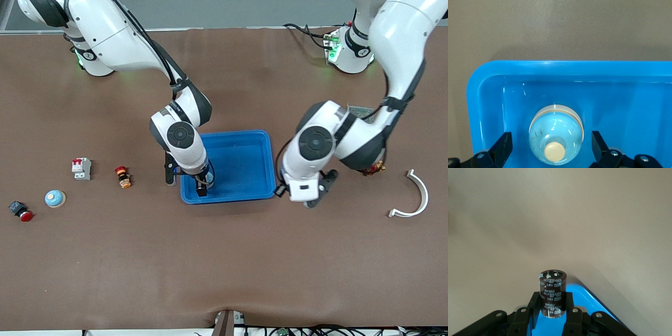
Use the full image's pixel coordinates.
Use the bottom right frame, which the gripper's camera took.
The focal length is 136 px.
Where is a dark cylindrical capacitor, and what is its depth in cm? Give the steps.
Location: (552, 290)
Edge pixels: (552, 269), (552, 317)
Apparent size = 317 − 269 = 48 px
True size ≈ 5.1 cm
Distance = focal length × true size ÷ apparent size = 136 × 5.1 ÷ 48 = 14.4 cm
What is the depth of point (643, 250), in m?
0.280
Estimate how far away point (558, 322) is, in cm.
32.3
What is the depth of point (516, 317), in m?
0.106
